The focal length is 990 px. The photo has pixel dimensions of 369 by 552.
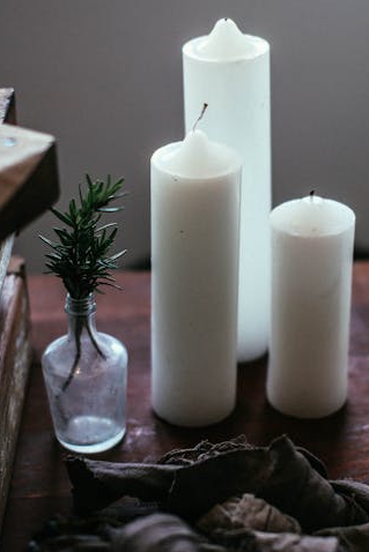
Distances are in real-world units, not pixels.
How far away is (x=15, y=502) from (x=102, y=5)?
0.71m

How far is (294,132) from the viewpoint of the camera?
132 cm

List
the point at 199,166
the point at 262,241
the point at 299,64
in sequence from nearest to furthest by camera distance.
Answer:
the point at 199,166
the point at 262,241
the point at 299,64

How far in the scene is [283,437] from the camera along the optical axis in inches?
26.4

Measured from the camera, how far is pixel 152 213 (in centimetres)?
77

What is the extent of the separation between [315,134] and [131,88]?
0.83ft

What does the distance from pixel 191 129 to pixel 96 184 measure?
0.09 meters

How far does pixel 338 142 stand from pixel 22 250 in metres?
0.47

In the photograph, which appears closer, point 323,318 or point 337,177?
point 323,318

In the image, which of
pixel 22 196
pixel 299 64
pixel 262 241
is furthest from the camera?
pixel 299 64

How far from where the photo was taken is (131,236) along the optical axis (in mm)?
1373

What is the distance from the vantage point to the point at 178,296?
776mm

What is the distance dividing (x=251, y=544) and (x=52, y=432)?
0.28 m

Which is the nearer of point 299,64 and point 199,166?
point 199,166

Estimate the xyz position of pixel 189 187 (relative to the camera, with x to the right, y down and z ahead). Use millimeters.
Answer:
(4, -66, 736)

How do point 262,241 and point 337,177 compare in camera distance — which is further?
point 337,177

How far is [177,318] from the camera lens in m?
0.79

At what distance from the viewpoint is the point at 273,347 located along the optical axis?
0.83 metres

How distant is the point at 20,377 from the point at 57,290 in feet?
0.66

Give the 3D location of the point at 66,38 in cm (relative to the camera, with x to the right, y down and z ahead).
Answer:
(-15, -30, 126)

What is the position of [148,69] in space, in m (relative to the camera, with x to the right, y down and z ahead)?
(-0.05, -0.27, 1.28)

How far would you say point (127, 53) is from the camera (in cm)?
127

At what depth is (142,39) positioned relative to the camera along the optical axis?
1.27 meters
